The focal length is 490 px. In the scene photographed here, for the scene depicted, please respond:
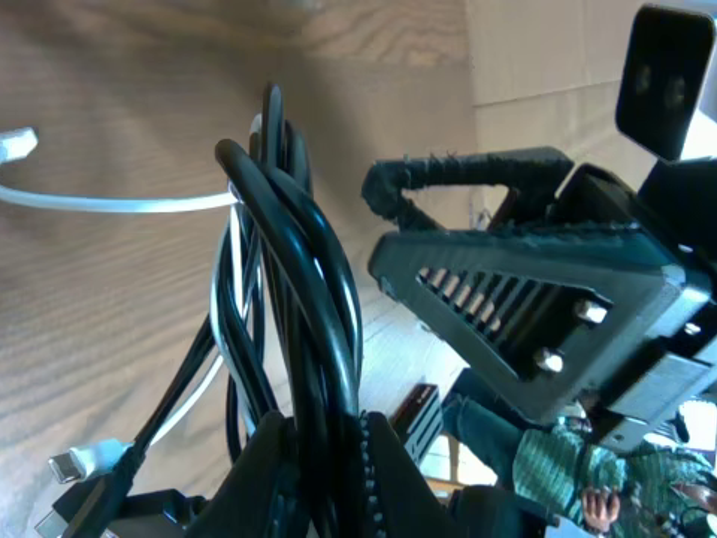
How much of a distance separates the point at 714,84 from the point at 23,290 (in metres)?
0.265

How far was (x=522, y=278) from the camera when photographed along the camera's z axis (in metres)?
0.141

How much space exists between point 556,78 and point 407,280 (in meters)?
0.771

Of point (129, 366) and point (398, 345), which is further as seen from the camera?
point (398, 345)

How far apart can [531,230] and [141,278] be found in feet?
0.695

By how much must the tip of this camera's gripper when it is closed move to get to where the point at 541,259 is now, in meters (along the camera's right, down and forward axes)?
(0.056, -0.036, 0.039)

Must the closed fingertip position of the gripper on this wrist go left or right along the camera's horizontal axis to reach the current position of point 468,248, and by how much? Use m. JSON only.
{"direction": "right", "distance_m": 0.037}

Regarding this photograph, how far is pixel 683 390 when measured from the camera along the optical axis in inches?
5.73

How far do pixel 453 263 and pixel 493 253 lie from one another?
11 mm

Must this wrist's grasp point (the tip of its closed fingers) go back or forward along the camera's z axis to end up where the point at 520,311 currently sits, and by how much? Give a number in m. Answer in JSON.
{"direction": "forward", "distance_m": 0.052}

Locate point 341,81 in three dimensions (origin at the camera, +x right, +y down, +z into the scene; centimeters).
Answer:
(-1.7, -17.8, 45.9)

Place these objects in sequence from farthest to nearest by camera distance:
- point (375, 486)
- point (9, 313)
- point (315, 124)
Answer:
point (315, 124), point (9, 313), point (375, 486)

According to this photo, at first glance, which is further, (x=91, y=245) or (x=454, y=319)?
(x=91, y=245)

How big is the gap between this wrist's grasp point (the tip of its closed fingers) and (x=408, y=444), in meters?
0.473

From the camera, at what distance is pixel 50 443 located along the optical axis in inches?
8.68

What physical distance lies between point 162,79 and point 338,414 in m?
0.267

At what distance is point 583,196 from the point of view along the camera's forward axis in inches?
7.06

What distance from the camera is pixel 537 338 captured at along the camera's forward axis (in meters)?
0.149

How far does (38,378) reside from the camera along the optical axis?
21.6 centimetres

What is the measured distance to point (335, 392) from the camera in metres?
0.077

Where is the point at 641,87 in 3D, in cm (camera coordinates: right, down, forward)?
(9.1, -5.8, 16.0)

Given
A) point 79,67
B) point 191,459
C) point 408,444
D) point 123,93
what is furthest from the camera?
point 408,444

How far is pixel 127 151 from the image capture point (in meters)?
0.258

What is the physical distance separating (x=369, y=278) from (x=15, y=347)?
34.4 cm

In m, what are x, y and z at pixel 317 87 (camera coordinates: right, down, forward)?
(-0.037, -0.160, 0.425)

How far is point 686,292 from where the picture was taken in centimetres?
13.3

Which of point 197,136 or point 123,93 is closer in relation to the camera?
point 123,93
